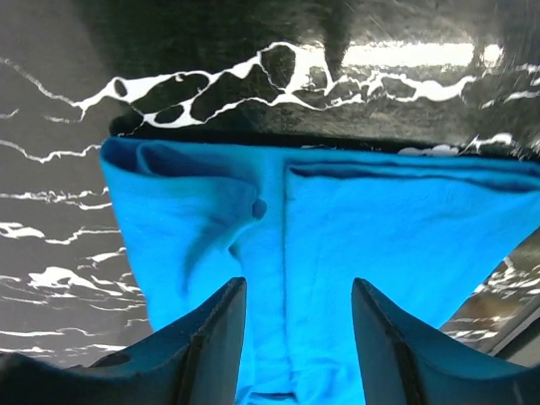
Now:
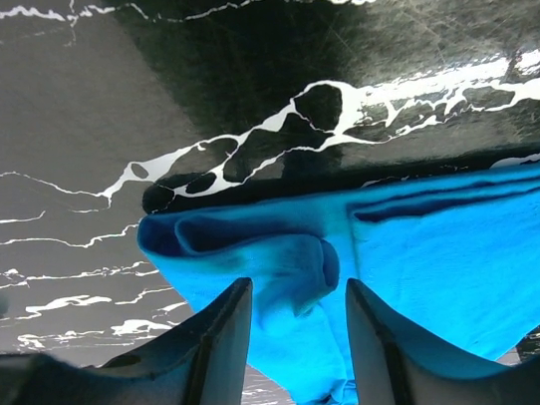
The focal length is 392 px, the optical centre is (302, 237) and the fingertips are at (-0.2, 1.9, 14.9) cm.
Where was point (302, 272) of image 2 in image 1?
[235, 221]
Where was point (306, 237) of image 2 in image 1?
[246, 185]
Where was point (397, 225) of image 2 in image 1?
[321, 186]
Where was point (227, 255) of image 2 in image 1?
[177, 183]
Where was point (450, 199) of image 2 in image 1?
[365, 170]
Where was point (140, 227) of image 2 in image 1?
[104, 146]
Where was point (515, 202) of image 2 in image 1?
[412, 185]
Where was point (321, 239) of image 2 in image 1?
[257, 190]
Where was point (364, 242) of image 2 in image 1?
[293, 201]
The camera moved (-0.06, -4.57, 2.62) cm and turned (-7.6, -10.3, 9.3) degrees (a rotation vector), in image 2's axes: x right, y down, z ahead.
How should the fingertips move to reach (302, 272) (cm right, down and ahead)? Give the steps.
Same point in image 1: (235, 221)
Lens distortion: small
Corrected for the turn = (235, 221) rotated by (7.6, 10.3, -9.3) degrees = (300, 174)
Parallax in y = 174 - 272 = -98 px
Pixels from centre = 174 - 237 = -63 px
Depth = (focal length × move down - pixels from centre × move ahead) / parallax = (392 × (-4.57) - (-63) × 2.62) / (-98) = (-1791.44 - (-165.06)) / (-98) = -1626.38 / (-98) = 16.6 cm
Right of the camera = (x - centre x) × depth / focal length = (302 - 302) × 16.6 / 392 = 0.0 cm
Down from the camera = (y - centre y) × depth / focal length = (272 - 237) × 16.6 / 392 = 1.5 cm
From the fingertips = (right, down, depth) - fingertips = (0.0, 1.5, 16.6) - (-0.2, 1.9, 14.9) = (0.2, -0.4, 1.7) cm
If I closed now, would that point be between the fingertips? maybe
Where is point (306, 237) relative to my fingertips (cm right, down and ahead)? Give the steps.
Same point in image 1: (246, 185)
Lens distortion: small
Corrected for the turn = (246, 185) rotated by (7.6, 10.3, -9.3) degrees = (304, 136)
Parallax in y = 136 - 237 = -101 px
Pixels from centre = 136 - 237 = -101 px
Depth = (focal length × move down - pixels from centre × move ahead) / parallax = (392 × (-4.57) - (-101) × 2.62) / (-101) = (-1791.44 - (-264.62)) / (-101) = -1526.82 / (-101) = 15.1 cm
Right of the camera = (x - centre x) × depth / focal length = (306 - 302) × 15.1 / 392 = 0.2 cm
Down from the camera = (y - centre y) × depth / focal length = (237 - 237) × 15.1 / 392 = 0.0 cm
From the fingertips = (right, down, depth) - fingertips = (0.2, 0.0, 15.1) - (-0.2, 1.9, 14.9) = (0.4, -1.9, 0.2) cm
If I closed now, would that point be between the fingertips? no
